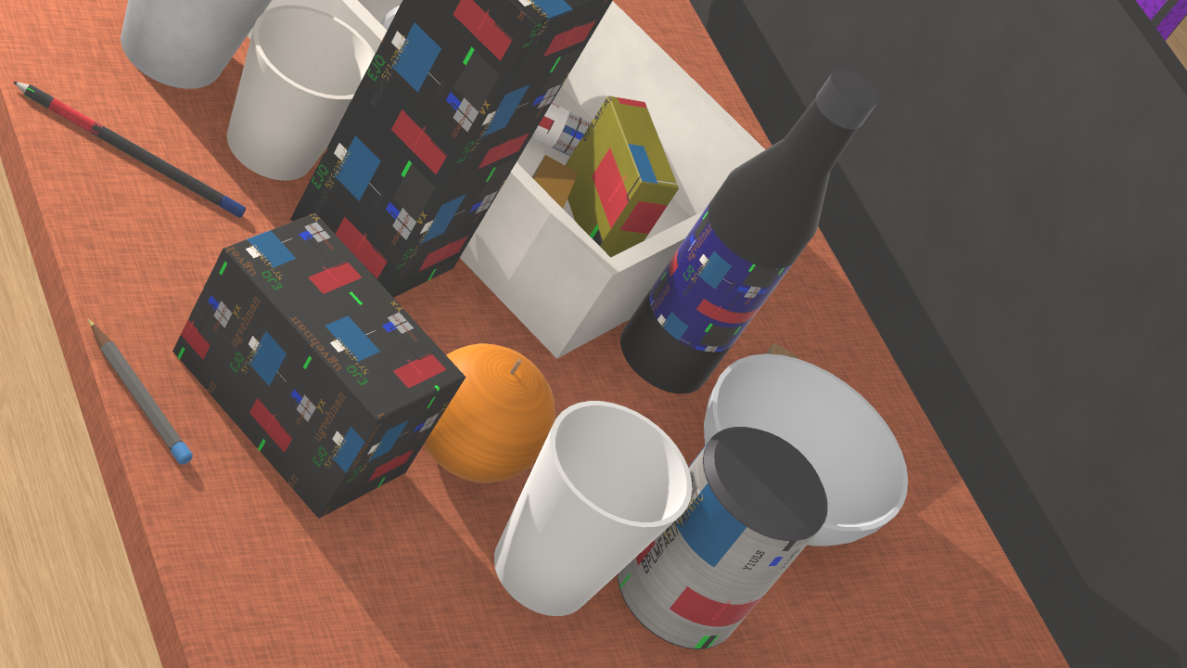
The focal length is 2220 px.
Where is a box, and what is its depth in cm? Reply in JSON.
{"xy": [316, 363], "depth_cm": 111.5}
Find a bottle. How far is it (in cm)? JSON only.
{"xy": [743, 244], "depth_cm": 126.3}
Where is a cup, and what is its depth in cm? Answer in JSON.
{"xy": [287, 111], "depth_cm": 126.6}
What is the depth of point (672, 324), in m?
1.312
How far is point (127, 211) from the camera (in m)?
1.240
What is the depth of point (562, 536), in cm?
113.0
